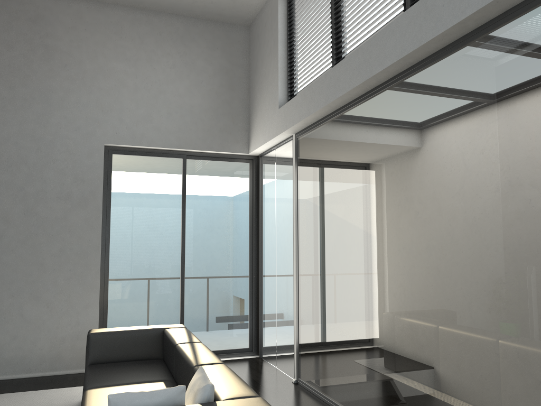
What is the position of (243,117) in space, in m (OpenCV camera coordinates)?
(-0.36, -1.16, 6.39)

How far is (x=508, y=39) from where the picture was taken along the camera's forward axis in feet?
8.21

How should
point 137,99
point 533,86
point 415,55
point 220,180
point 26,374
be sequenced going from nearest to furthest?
1. point 533,86
2. point 415,55
3. point 26,374
4. point 137,99
5. point 220,180

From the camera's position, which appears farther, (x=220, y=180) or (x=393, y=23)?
(x=220, y=180)

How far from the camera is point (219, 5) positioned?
19.5 feet

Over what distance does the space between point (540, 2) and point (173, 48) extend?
4737 mm

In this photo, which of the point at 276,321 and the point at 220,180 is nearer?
the point at 276,321

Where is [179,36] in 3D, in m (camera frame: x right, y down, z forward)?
(-1.20, -2.19, 6.18)

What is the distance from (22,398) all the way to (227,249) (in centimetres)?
283

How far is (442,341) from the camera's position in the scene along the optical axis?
291cm

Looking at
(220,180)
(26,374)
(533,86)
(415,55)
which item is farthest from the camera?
(220,180)

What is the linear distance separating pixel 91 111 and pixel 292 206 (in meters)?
2.73

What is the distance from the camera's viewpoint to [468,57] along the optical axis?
277 cm

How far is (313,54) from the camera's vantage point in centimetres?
482

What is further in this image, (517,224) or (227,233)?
(227,233)

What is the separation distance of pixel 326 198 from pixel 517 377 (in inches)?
94.0

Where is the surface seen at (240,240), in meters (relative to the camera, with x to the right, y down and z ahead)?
(-0.41, 0.51, 6.35)

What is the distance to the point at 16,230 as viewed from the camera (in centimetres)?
533

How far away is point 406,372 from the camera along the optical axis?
10.6ft

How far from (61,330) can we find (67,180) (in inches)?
68.6

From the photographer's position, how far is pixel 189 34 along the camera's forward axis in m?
6.23

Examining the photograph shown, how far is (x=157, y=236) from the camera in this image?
5954mm

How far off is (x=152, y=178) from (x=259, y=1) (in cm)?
260
